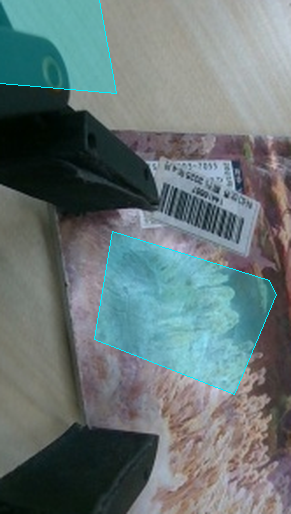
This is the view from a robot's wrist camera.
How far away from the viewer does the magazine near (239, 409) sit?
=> The distance from the camera to the magazine near (239, 409) comes out to 11.4 cm.
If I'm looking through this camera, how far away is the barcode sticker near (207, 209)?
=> The barcode sticker near (207, 209) lies at roughly 11.6 cm from the camera.
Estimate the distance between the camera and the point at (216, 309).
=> The point at (216, 309) is at a depth of 11.3 cm.
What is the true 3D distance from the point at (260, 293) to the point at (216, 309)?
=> The vector from the point at (260, 293) to the point at (216, 309) has a length of 2.1 cm.
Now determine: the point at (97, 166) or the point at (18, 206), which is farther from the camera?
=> Out of the point at (97, 166) and the point at (18, 206), the one further from the camera is the point at (18, 206).
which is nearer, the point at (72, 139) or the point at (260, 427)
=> The nearer to the camera, of the point at (72, 139) and the point at (260, 427), is the point at (72, 139).
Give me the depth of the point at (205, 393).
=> In camera coordinates, the point at (205, 393) has a depth of 10.8 cm.
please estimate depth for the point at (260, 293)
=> Measured from the camera, the point at (260, 293) is 12.5 cm away.
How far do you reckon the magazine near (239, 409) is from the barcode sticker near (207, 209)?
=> Going straight from the magazine near (239, 409) to the barcode sticker near (207, 209) covers 6.3 cm.
